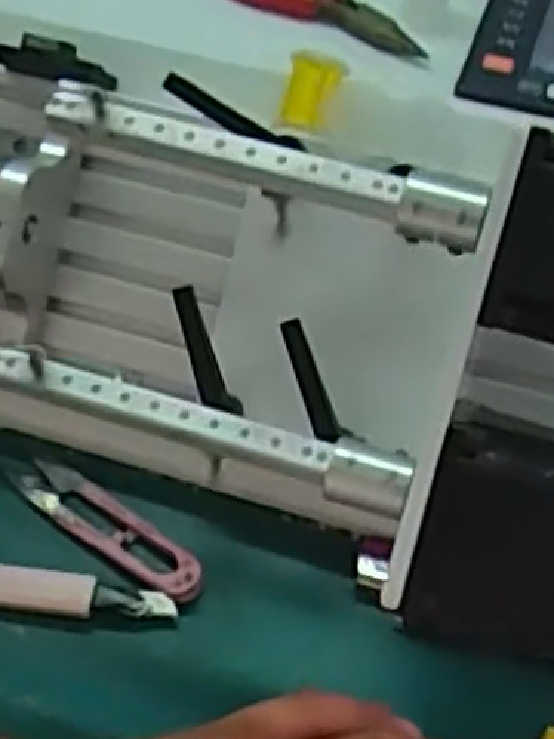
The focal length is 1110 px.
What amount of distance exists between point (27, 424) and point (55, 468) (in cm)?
2.5

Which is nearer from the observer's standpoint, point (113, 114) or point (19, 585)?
point (113, 114)

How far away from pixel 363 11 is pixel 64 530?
25.2 cm

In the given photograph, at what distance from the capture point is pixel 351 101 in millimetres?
423

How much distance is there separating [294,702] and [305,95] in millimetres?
223

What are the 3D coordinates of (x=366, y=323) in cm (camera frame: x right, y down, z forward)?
(3.5, -1.8, 43.2)

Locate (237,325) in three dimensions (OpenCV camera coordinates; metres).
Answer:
(-0.015, -0.018, 0.435)

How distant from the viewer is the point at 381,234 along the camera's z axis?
16.20 inches

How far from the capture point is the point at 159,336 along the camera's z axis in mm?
448

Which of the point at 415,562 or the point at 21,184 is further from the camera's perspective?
the point at 21,184

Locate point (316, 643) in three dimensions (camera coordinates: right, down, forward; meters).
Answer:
(0.015, 0.105, 0.431)

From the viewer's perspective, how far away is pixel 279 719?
38.8 centimetres

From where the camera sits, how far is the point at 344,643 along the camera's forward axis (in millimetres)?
432

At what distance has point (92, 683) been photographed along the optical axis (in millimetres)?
420

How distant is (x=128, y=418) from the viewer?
0.35 m

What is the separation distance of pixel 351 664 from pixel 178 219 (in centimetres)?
18.6

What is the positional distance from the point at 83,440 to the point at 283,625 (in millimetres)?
120

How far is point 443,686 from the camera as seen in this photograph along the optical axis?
0.42m

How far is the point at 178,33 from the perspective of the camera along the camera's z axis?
0.48 meters

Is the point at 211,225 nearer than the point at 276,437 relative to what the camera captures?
No

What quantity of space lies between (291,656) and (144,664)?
5.6cm
